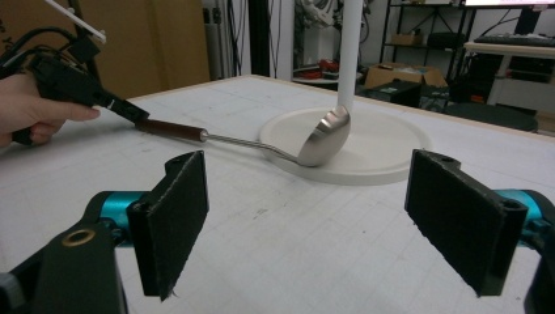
Seen from the camera, pixel (329, 127) lies further off than pixel (363, 240) by about 4.6 centimeters.
The distance from the camera to the ladle at (321, 140) is 25.7 centimeters.
Of pixel (465, 24) and pixel (236, 69), the lower depth value goes to pixel (236, 69).
Measured point to point, the ladle at (321, 140) and pixel (465, 24) are 314.5 centimeters apart.
The 3D distance between pixel (487, 287) and pixel (363, 240) comes to 14.1 centimeters.
Looking through the camera, pixel (487, 287) is about 6.9 centimeters away.
In this image, the depth of pixel (308, 177) is roughly 28.3 centimeters.
